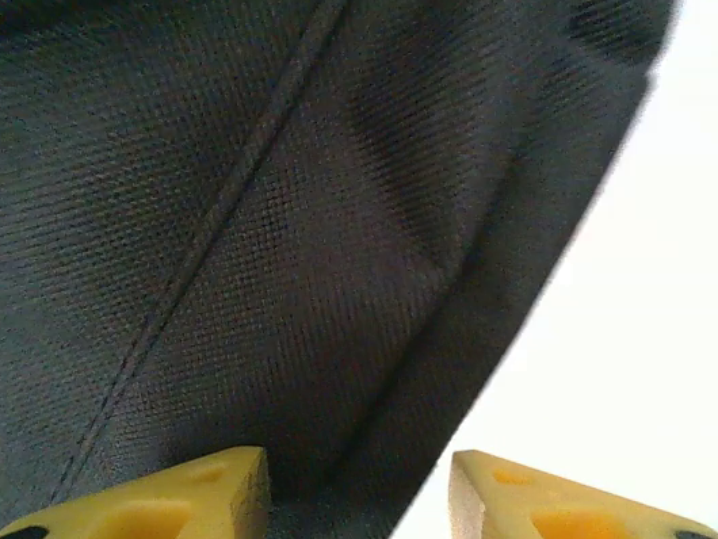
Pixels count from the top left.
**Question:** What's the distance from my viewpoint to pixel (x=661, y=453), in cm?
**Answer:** about 16.9 centimeters

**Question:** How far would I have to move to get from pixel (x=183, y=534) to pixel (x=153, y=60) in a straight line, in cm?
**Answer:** about 7.3 centimeters

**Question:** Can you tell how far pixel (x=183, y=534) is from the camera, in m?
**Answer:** about 0.062 meters

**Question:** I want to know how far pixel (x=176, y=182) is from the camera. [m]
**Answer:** about 0.094 meters

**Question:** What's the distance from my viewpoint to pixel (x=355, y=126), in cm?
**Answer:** about 10.1 centimeters

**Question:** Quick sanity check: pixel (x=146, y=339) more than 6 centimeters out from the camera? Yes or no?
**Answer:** yes

